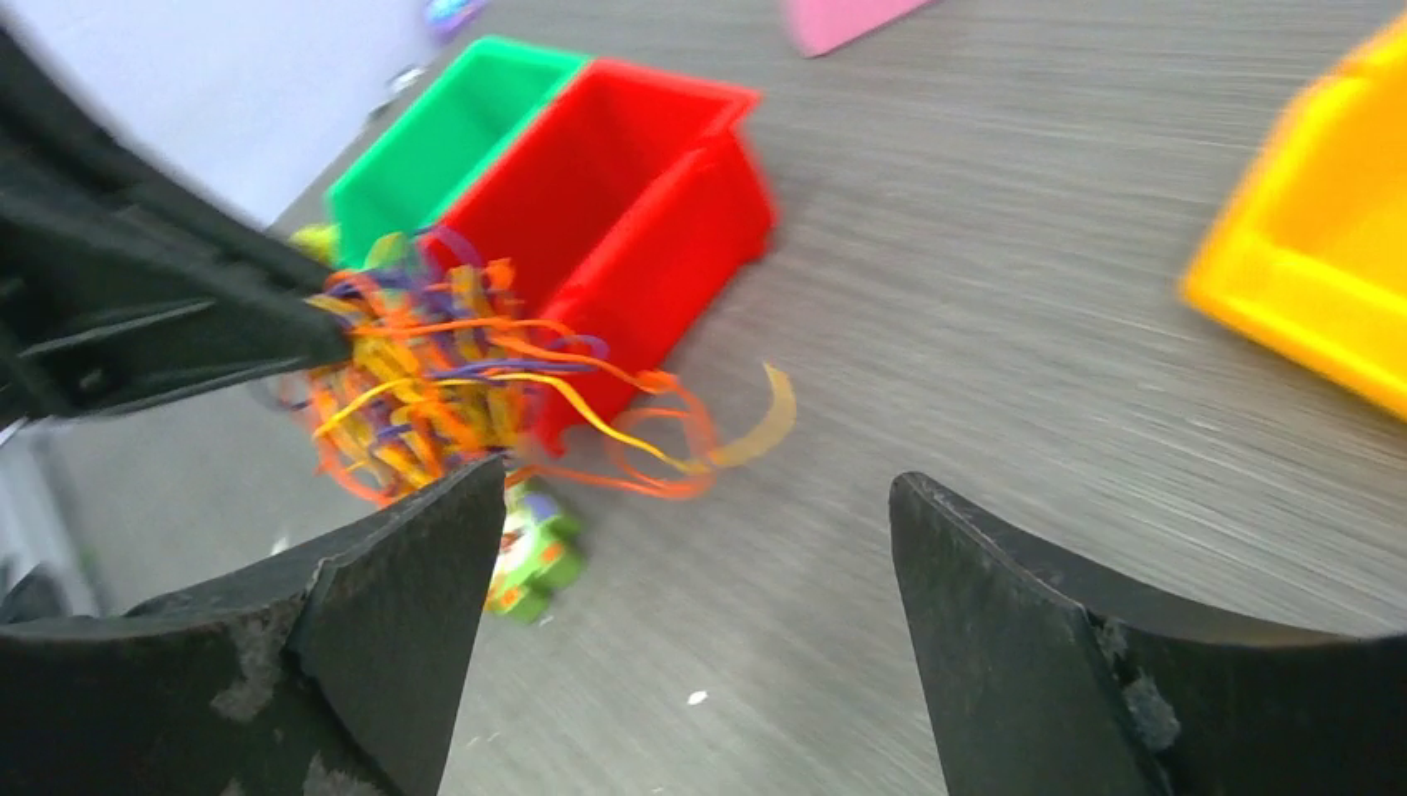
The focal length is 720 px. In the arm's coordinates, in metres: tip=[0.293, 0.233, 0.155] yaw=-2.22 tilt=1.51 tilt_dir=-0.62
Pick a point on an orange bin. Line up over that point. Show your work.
Orange bin: at (1296, 277)
Spot straight below the gripper: (850, 661)
Offset right in the image ≈ 0.161 m
Offset up in the image ≈ 0.086 m
Image right, in the arm's axes = (cos(yaw), sin(yaw)) = (cos(-2.22), sin(-2.22)) = (-0.605, -0.797)
Image up, in the arm's axes = (-sin(yaw), cos(yaw)) = (0.797, -0.605)
Move = offset right × image right + offset up × image up = 0.161 × (-0.605, -0.797) + 0.086 × (0.797, -0.605) = (-0.029, -0.180) m
Goal = tip + move = (0.293, 0.233) + (-0.029, -0.180) = (0.264, 0.053) m
Distance to move = √((-0.029)² + (-0.180)²) = 0.182 m
Lined up to begin with (within 0.02 m)? 0.182 ≥ 0.02, so no
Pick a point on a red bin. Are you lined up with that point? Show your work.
Red bin: at (642, 165)
Spot straight below the gripper: (850, 661)
Offset right in the image ≈ -0.085 m
Offset up in the image ≈ 0.289 m
Image right, in the arm's axes = (cos(yaw), sin(yaw)) = (cos(-2.22), sin(-2.22)) = (-0.605, -0.797)
Image up, in the arm's axes = (-sin(yaw), cos(yaw)) = (0.797, -0.605)
Move = offset right × image right + offset up × image up = -0.085 × (-0.605, -0.797) + 0.289 × (0.797, -0.605) = (0.282, -0.107) m
Goal = tip + move = (0.293, 0.233) + (0.282, -0.107) = (0.575, 0.126) m
Distance to move = √(0.282² + (-0.107)²) = 0.302 m
Lined up (within 0.02 m)? 0.302 ≥ 0.02, so no
